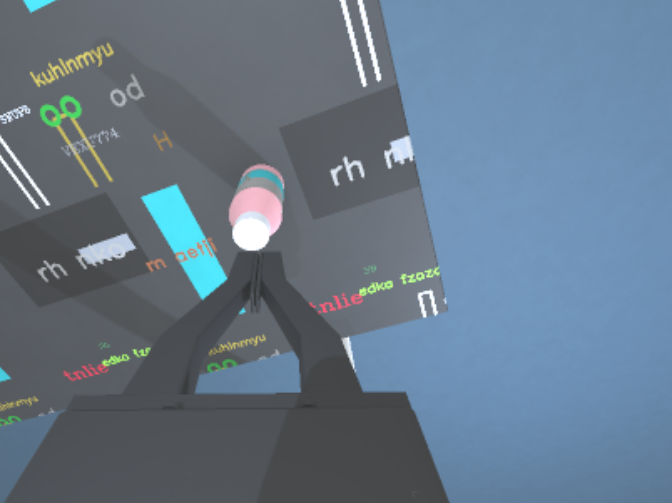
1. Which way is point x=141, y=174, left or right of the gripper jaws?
left
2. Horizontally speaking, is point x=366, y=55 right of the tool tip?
Yep.
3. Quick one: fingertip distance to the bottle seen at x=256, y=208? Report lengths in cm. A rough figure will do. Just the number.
13
